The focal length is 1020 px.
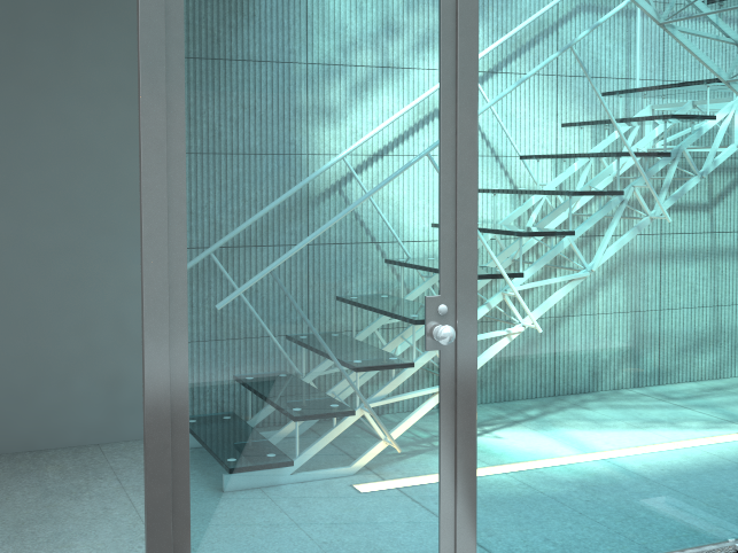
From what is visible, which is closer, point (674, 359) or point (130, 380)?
point (674, 359)

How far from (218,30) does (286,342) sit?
763mm

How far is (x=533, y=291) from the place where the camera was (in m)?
2.75

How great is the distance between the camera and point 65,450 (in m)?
4.23

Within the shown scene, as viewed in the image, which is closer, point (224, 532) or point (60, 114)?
point (224, 532)

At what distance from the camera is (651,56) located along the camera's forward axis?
2838mm

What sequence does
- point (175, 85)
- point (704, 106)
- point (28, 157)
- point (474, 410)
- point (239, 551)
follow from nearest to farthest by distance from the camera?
1. point (175, 85)
2. point (239, 551)
3. point (474, 410)
4. point (704, 106)
5. point (28, 157)

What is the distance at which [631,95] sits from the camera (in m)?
2.82

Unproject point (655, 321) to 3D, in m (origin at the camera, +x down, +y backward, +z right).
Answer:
(0.13, -2.92, 0.83)

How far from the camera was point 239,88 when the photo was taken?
2.40m

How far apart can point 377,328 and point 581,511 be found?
84 cm

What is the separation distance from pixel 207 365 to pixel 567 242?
104 centimetres

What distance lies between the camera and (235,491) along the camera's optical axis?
8.17 ft

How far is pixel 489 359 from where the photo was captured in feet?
8.93

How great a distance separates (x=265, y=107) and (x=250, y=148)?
106 mm

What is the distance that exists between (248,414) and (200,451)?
140 millimetres

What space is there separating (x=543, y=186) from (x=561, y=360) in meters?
0.49

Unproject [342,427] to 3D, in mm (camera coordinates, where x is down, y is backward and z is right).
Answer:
(379, -2581, -66)

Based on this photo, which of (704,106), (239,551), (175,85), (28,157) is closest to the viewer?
(175,85)

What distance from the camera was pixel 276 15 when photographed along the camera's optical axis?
2419 mm

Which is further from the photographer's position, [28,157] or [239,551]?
[28,157]

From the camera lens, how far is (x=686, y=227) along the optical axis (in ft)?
9.64

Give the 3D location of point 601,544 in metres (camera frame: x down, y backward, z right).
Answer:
(0.77, -2.92, 0.67)
